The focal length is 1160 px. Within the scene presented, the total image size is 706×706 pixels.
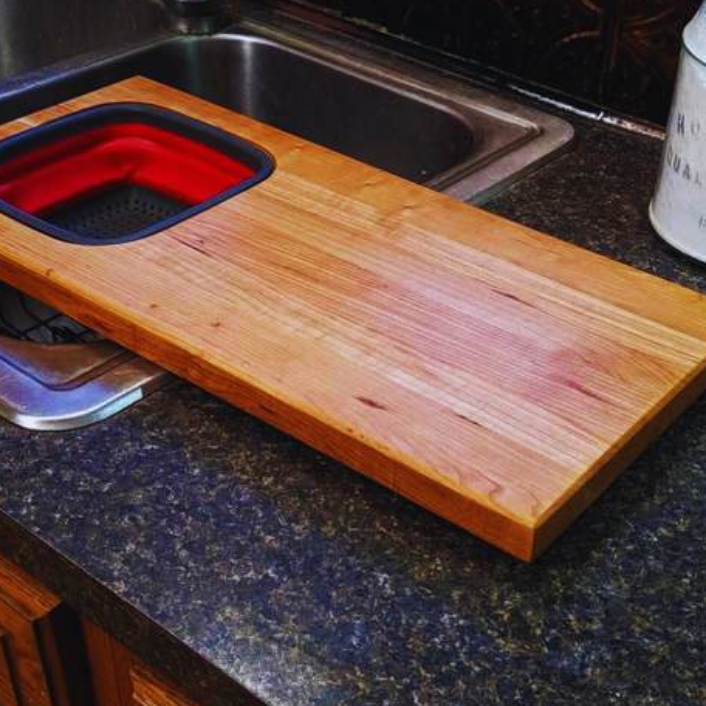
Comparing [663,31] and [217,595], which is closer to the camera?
[217,595]

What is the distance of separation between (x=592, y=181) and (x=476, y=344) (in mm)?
329

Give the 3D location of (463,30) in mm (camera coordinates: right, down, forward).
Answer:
(108, -314, 1127)

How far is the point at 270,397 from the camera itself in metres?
0.66

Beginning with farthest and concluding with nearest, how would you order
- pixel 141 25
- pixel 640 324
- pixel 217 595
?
pixel 141 25
pixel 640 324
pixel 217 595

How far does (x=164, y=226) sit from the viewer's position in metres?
0.80

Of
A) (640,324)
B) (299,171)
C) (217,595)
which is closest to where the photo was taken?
(217,595)

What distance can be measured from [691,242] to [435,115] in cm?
32

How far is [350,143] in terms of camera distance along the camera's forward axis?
1168mm

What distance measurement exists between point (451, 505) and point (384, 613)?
7 centimetres

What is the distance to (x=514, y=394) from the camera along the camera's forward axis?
0.66 meters

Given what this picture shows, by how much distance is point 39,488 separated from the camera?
26.2 inches

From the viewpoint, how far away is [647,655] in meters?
0.58

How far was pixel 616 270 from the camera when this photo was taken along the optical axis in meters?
0.77

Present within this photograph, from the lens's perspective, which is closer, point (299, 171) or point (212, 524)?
point (212, 524)

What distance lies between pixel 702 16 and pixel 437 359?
32 cm

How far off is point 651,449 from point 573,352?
76mm

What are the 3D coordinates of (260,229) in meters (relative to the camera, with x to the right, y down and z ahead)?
(-0.06, -0.09, 0.80)

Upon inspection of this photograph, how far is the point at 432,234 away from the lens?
0.80m

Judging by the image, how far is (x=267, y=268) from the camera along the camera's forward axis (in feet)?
2.49

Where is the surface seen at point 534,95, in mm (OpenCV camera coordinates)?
(172, -244, 1099)

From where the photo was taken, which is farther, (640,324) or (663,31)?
(663,31)

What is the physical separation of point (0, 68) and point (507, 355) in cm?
100
